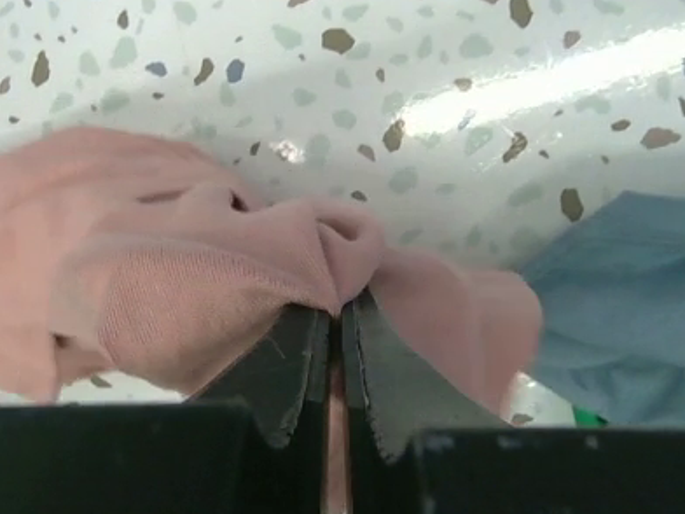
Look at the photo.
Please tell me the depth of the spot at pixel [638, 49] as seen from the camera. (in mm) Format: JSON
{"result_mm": 385}
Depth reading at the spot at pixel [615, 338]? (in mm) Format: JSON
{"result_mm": 314}
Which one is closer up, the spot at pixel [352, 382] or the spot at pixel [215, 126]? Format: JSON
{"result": "spot at pixel [352, 382]"}
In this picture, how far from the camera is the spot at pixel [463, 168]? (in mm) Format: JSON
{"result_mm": 417}
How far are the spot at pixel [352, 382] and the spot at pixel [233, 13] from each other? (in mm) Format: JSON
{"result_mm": 397}
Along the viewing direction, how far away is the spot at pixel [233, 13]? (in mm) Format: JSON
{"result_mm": 440}
